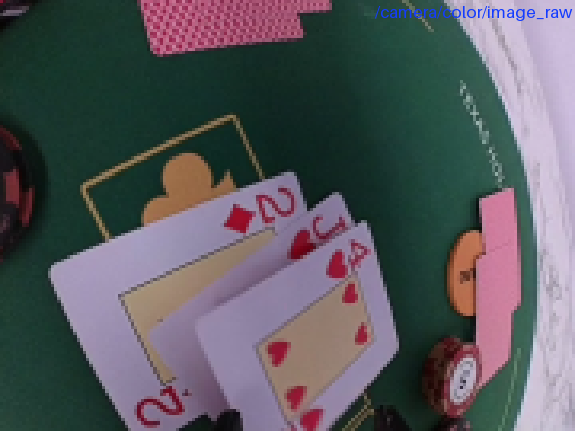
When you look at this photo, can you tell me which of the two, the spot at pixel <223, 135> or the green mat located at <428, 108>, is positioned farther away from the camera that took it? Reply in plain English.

I'd go with the green mat located at <428, 108>.

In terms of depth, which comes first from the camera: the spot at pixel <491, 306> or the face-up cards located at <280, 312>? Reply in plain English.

Pretty sure it's the face-up cards located at <280, 312>.

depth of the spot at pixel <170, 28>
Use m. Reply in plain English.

About 0.114m.

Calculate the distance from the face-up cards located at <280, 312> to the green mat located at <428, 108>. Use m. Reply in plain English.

Somewhere around 0.132m.

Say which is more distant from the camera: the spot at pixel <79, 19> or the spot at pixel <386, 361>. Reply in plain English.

The farther one is the spot at pixel <386, 361>.

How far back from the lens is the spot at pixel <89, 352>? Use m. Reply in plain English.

About 0.097m from the camera.

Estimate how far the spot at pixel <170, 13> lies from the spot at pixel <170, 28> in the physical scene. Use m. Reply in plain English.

About 0.006m apart.

